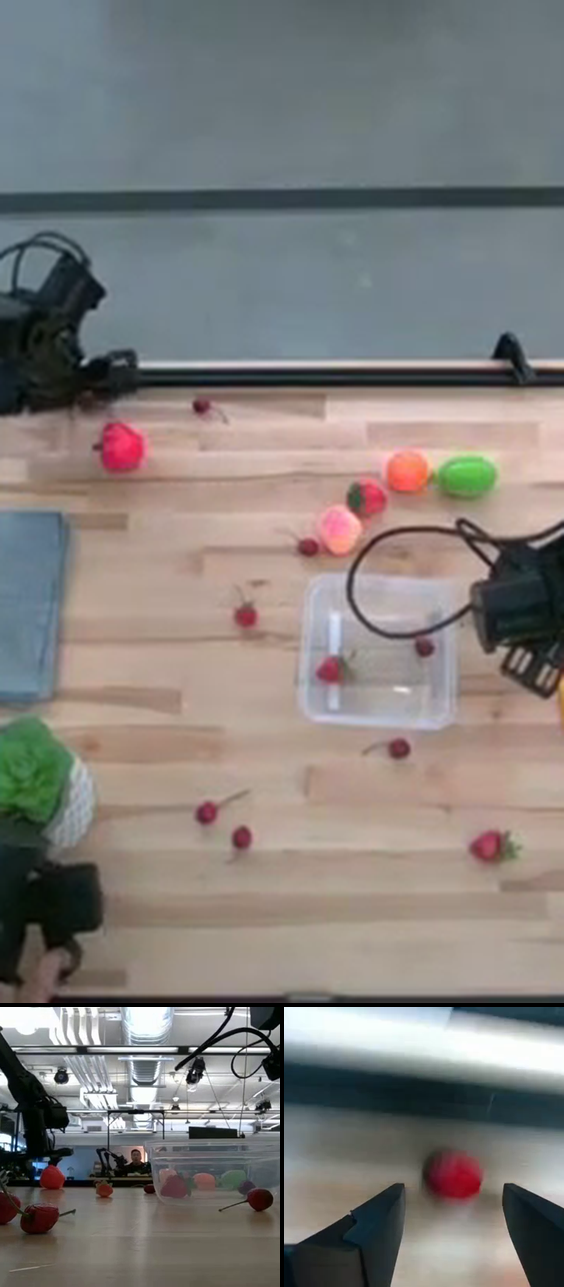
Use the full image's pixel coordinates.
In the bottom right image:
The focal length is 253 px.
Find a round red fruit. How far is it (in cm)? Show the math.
Location: (453, 1173)
Edges: (423, 1169), (481, 1181)
Size in pixels = √((481 − 423)² + (1181 − 1169)²) = 59 px
Actual size ≈ 2.6 cm
Distance from the camera = focal length × actual size ÷ size in pixels = 253 × 2.6 ÷ 59 = 11.1 cm
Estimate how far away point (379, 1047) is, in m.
0.10
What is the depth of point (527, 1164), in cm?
11.6
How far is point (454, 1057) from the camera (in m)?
0.11
